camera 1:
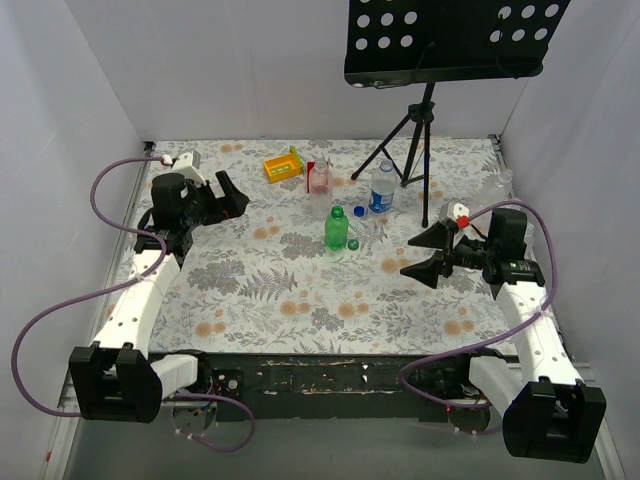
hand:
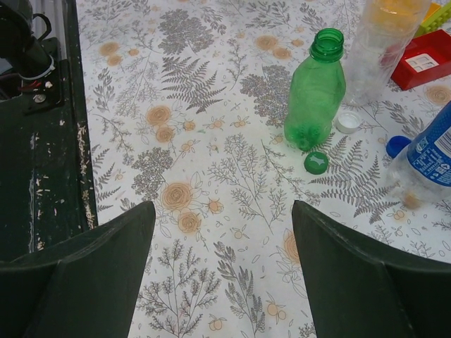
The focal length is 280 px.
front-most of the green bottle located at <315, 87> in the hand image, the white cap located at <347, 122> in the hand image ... The green bottle.
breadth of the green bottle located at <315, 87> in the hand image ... 5.7 cm.
